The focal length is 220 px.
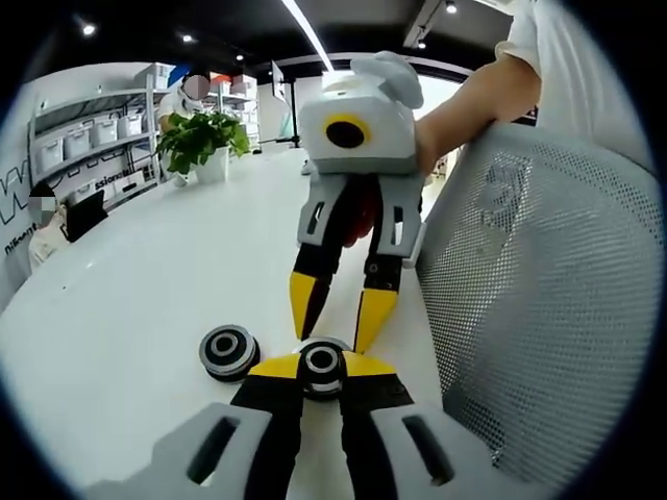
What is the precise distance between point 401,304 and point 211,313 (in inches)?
6.90

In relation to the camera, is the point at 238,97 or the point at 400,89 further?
the point at 238,97

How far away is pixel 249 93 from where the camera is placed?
11.232 ft

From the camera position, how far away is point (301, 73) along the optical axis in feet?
13.736

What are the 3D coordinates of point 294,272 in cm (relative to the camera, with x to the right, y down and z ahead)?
(-2.5, 1.4, 15.4)

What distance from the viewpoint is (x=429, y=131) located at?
7.68 inches

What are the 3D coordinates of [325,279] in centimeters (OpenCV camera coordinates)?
(-0.3, 1.9, 15.9)

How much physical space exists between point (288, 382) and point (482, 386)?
13.4 cm

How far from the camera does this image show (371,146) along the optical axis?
0.121 metres

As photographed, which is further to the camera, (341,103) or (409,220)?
(409,220)

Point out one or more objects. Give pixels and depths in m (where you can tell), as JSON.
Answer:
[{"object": "mesh chair", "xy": [542, 270]}, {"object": "metal wheel", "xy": [320, 366], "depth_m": 0.119}]

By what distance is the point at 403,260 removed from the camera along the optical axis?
13.4 cm

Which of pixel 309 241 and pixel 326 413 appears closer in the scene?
pixel 326 413

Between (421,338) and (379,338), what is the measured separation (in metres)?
0.034

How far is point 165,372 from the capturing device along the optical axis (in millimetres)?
117

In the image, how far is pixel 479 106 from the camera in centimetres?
16.3

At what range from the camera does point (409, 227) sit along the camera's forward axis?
0.443ft

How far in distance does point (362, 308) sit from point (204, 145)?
2.501 ft
